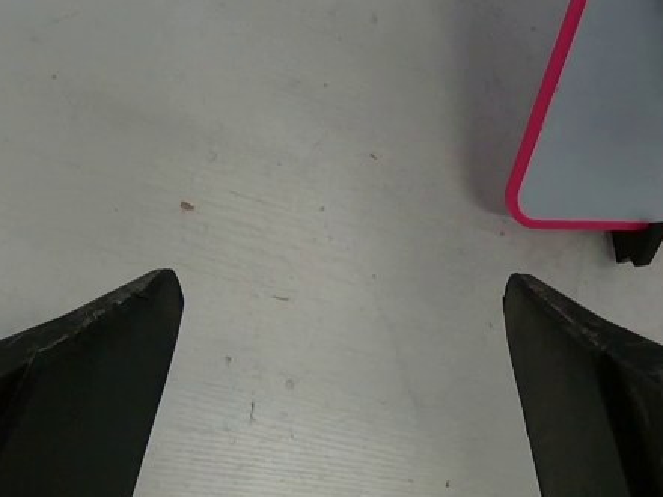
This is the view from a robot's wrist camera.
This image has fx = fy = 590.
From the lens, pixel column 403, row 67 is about 13.5 in away.
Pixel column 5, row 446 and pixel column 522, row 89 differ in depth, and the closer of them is pixel column 5, row 446.
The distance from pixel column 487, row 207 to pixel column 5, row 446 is 12.2 in.
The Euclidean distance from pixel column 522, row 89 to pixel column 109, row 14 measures 9.6 in.
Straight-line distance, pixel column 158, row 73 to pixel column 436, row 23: 6.6 in.
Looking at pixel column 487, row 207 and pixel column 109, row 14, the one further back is pixel column 487, row 207.
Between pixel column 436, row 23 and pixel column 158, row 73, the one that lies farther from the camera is pixel column 436, row 23.
